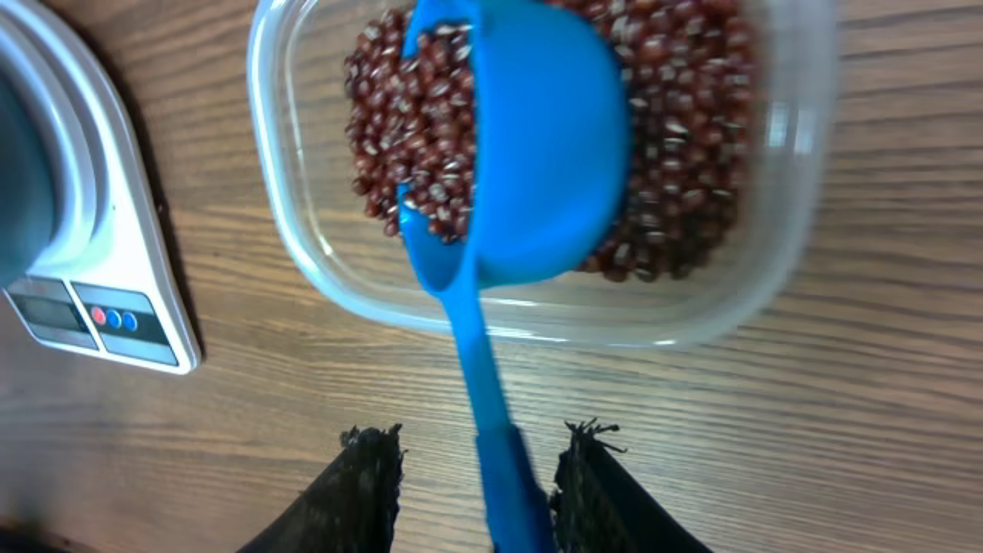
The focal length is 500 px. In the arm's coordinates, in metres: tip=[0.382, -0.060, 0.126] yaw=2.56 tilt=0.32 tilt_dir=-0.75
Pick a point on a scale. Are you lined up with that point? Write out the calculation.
Scale: at (94, 298)
Spot straight below the gripper: (587, 247)
Gap right in the image ≈ -0.298 m
Gap up in the image ≈ -0.060 m
Image right, in the arm's axes = (cos(yaw), sin(yaw)) = (cos(2.56), sin(2.56)) = (-0.836, 0.549)
Image up, in the arm's axes = (-sin(yaw), cos(yaw)) = (-0.549, -0.836)
Move = gap right × image right + gap up × image up = -0.298 × (-0.836, 0.549) + (-0.060) × (-0.549, -0.836) = (0.282, -0.113) m
New position = tip + move = (0.382, -0.060) + (0.282, -0.113) = (0.664, -0.173) m
Distance to move = √(0.282² + (-0.113)²) = 0.304 m
Lined up (within 0.02 m)? 0.304 ≥ 0.02, so no
